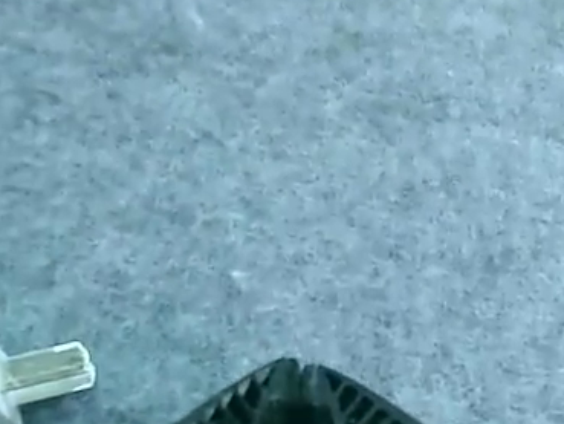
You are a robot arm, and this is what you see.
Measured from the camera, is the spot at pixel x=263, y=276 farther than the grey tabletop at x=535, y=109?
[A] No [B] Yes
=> [A]
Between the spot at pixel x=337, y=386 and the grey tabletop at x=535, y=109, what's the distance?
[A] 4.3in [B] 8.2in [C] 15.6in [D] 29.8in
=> [A]
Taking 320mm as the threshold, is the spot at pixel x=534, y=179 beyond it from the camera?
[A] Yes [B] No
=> [B]
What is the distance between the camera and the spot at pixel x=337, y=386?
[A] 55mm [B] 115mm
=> [B]
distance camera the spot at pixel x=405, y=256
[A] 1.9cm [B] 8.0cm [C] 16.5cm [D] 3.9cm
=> [C]
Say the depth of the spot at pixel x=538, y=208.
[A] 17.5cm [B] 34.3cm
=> [A]
